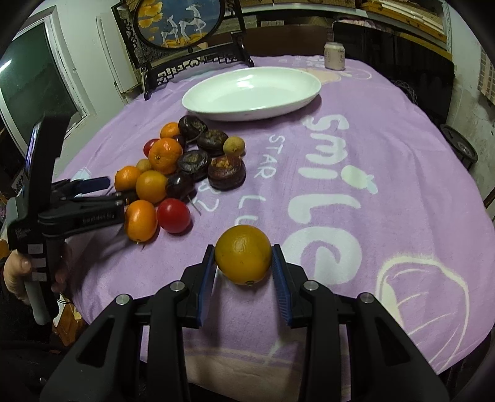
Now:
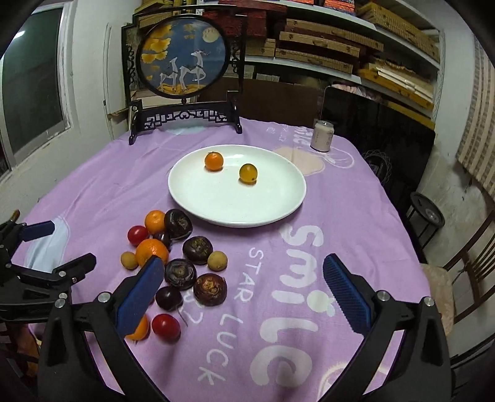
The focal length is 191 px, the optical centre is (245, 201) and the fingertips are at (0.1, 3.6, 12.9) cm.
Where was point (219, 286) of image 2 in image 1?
[235, 163]
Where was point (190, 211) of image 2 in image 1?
[202, 113]
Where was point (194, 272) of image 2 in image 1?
[207, 157]
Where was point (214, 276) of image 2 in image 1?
[230, 156]
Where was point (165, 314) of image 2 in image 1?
[173, 199]
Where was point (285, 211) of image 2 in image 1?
[301, 99]
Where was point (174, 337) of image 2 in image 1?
[184, 227]
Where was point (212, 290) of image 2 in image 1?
[226, 167]
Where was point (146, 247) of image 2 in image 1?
[158, 144]
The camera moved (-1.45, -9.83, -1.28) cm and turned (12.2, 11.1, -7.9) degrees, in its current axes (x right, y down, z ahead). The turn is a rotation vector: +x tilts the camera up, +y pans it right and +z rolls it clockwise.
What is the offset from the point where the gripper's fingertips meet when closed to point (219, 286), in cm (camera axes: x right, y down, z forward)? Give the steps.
Same point in image 1: (235, 163)
Lens distortion: too large to triangulate
Depth ≈ 19.9 cm
Right of the camera ≈ -2.9 cm
Down from the camera ≈ 9.6 cm
From the fingertips = (right, down, depth) − fingertips = (-2.9, 9.6, 19.9) − (0.1, 3.6, 12.9) = (-3.0, 6.0, 7.0) cm
Between the fingers? no
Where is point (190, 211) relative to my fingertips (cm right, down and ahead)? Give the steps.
Same point in image 1: (202, 113)
Lens distortion: too large to triangulate
Depth ≈ 26.5 cm
Right of the camera ≈ -7.9 cm
Down from the camera ≈ 1.4 cm
From the fingertips = (right, down, depth) − fingertips = (-7.9, 1.4, 26.5) − (0.1, 3.6, 12.9) = (-8.0, -2.2, 13.6) cm
Between the fingers? no
